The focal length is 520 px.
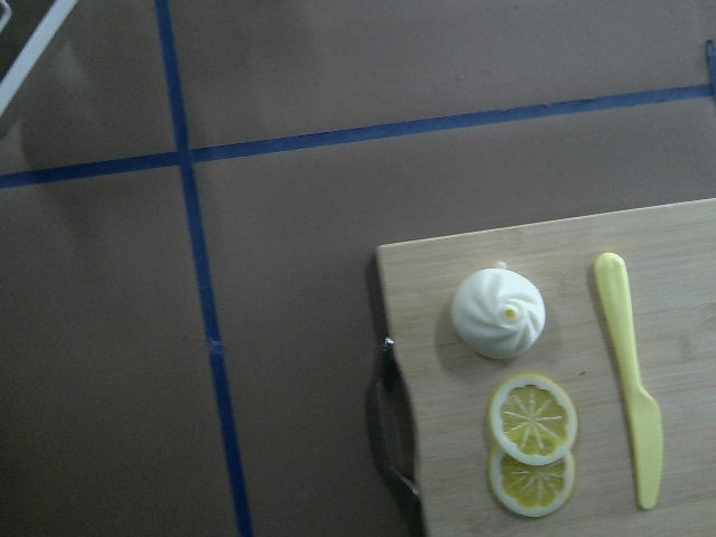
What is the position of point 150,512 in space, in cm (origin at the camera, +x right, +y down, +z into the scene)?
(-13.7, 15.9, 34.2)

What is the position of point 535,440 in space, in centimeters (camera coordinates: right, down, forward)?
(11.4, 10.9, 33.5)

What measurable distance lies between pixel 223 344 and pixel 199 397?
0.127 ft

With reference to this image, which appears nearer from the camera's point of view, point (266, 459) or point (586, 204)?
point (266, 459)

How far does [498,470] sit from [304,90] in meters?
0.289

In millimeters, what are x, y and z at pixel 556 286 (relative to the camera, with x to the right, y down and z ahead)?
(136, 11, 357)

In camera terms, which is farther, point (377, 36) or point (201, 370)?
point (377, 36)

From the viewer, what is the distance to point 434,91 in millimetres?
374

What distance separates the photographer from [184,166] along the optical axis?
0.361m

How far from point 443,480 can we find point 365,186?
204 millimetres

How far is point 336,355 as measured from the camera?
35.5cm

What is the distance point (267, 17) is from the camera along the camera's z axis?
37.3 cm

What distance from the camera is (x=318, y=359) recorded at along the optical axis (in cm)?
35.5

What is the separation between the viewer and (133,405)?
0.347 meters

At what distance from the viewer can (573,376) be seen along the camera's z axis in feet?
1.151

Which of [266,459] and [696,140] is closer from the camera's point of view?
[266,459]

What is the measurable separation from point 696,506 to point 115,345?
40.5 cm

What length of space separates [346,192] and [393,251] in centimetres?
5.5

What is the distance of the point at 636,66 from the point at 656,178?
0.278 ft

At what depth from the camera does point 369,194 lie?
0.365 metres

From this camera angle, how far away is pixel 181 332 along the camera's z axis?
352 millimetres
